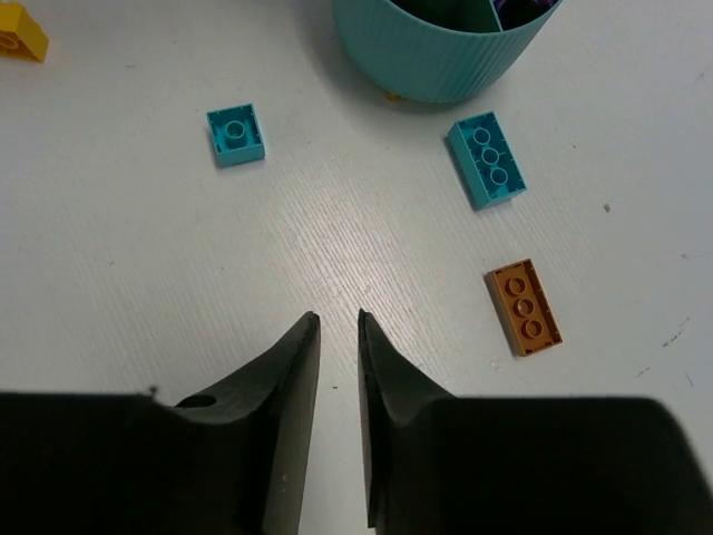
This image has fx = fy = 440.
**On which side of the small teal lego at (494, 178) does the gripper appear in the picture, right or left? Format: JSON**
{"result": "left"}

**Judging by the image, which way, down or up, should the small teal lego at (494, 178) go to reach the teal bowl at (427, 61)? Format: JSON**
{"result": "up"}

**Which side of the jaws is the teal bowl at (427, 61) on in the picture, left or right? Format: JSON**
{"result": "right"}

